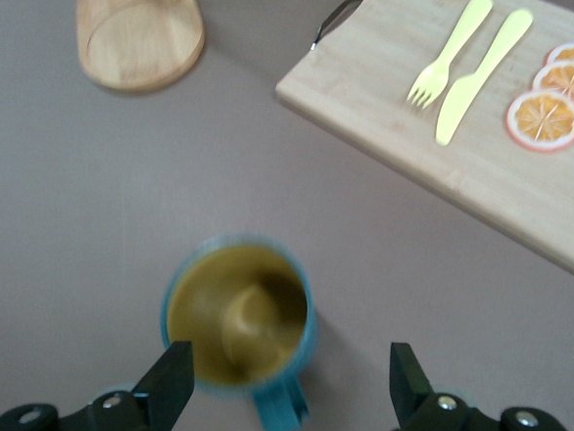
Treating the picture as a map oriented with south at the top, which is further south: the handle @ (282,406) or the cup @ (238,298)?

the cup

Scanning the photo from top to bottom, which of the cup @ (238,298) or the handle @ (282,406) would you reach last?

the handle

